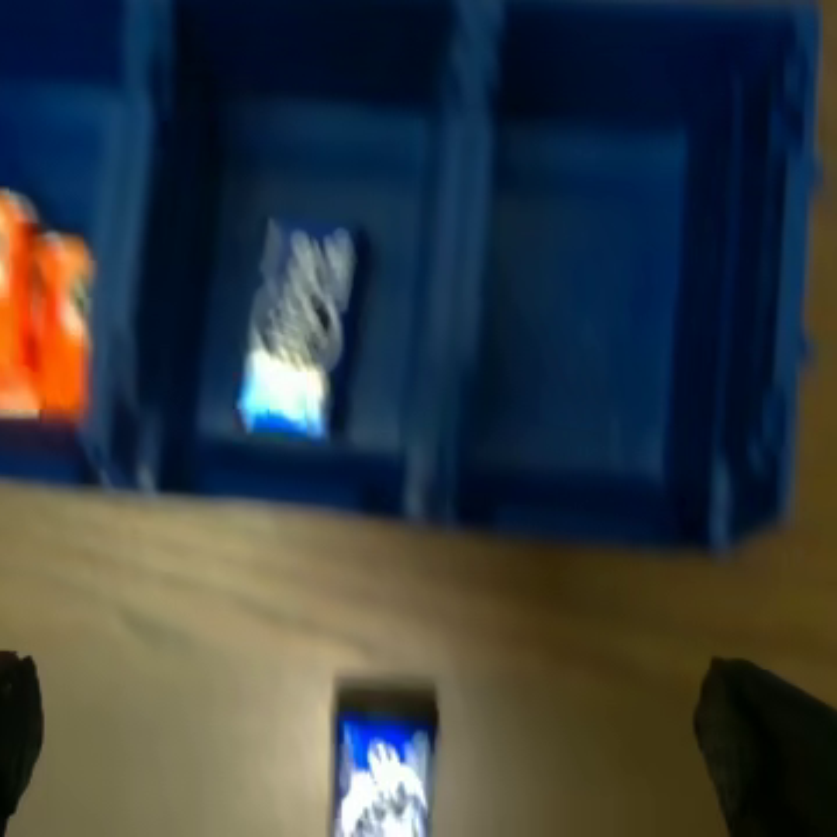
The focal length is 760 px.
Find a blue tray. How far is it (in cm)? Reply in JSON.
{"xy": [614, 305], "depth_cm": 29.6}
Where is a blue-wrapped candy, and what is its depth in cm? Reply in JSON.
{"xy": [294, 328], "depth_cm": 28.2}
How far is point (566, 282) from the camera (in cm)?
29.7
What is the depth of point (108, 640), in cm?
29.3
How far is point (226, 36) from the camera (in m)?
0.26
